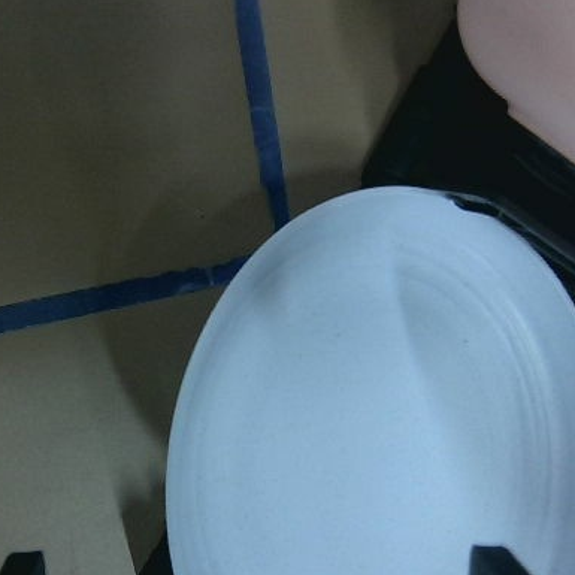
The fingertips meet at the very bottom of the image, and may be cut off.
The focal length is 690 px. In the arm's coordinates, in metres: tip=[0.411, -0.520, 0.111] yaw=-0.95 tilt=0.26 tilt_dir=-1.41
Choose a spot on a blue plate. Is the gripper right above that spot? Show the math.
Blue plate: at (389, 451)
Going straight down, the gripper lands at: (162, 403)
Error right in the picture ≈ 0.086 m
Error up in the picture ≈ -0.021 m
Picture right, in the arm's axes = (cos(yaw), sin(yaw)) = (cos(-0.95), sin(-0.95)) = (0.582, -0.813)
Picture up, in the arm's axes = (-sin(yaw), cos(yaw)) = (0.813, 0.582)
Move = error right × picture right + error up × picture up = 0.086 × (0.582, -0.813) + (-0.021) × (0.813, 0.582) = (0.033, -0.082) m
Target = tip + move = (0.411, -0.520) + (0.033, -0.082) = (0.444, -0.602) m
Length of the move = √(0.033² + (-0.082)²) = 0.088 m
Lined up (within 0.02 m)? 0.088 ≥ 0.02, so no
